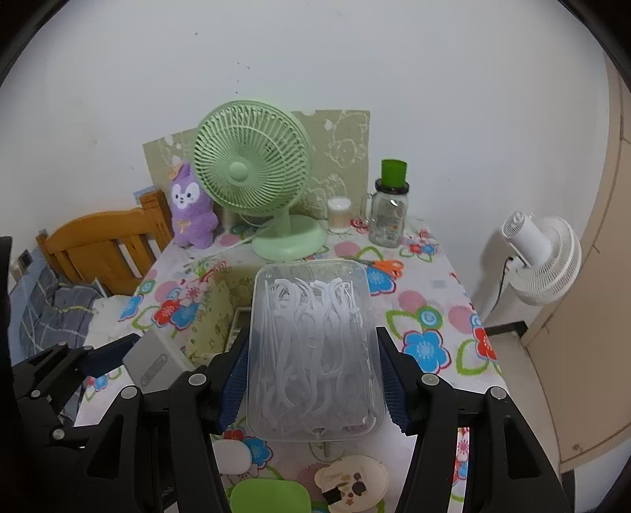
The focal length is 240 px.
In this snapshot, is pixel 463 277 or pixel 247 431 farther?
pixel 463 277

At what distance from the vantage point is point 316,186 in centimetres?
59.3

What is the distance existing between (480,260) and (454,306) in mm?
502

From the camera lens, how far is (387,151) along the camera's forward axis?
527 millimetres

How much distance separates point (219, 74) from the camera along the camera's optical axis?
1.292 ft

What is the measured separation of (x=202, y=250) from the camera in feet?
1.865

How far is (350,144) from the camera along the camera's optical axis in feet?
1.707

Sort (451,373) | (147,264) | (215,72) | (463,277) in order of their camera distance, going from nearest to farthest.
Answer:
(451,373)
(215,72)
(147,264)
(463,277)

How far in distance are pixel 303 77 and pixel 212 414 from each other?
589mm

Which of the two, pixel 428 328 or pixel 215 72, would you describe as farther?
pixel 215 72

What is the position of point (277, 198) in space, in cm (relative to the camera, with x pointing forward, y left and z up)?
(39.4, 6.1, 12.0)

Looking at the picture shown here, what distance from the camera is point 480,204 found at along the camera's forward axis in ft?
1.952

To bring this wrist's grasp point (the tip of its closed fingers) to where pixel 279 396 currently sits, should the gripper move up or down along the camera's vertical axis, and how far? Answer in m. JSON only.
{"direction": "down", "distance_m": 0.018}

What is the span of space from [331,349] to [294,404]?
0.099ft

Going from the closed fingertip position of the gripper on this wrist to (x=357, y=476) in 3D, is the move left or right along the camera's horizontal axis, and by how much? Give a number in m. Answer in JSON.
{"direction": "right", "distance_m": 0.048}

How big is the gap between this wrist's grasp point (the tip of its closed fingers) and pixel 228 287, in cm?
27.2

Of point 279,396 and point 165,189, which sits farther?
point 165,189

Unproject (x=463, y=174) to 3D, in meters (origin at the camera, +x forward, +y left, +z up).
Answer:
(0.543, -0.415, 0.266)

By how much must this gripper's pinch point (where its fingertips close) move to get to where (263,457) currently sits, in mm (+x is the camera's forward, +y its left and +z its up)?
(96, 62, -190)

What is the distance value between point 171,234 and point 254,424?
700 mm

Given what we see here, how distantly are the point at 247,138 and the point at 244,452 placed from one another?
1.367 ft

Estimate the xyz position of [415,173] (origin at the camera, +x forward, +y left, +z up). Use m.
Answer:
(0.559, -0.265, 0.251)

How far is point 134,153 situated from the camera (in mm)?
496

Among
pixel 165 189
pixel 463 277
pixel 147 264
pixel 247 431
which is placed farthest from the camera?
pixel 463 277

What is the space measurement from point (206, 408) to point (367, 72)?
2.009 ft

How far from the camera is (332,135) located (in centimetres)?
50.7

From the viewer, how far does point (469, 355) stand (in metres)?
0.308
